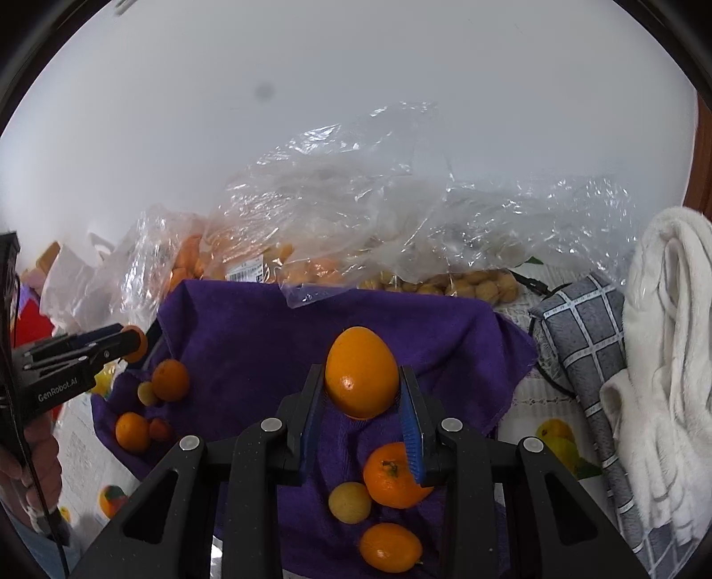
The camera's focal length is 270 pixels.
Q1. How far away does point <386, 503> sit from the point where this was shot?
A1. Around 4.9 inches.

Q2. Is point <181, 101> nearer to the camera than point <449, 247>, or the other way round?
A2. Point <449, 247>.

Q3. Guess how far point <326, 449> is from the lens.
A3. Around 6.6 inches.

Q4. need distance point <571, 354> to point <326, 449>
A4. Around 7.5 inches.

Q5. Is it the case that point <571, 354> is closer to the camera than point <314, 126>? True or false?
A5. True.

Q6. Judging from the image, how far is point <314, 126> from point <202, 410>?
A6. Around 11.6 inches.

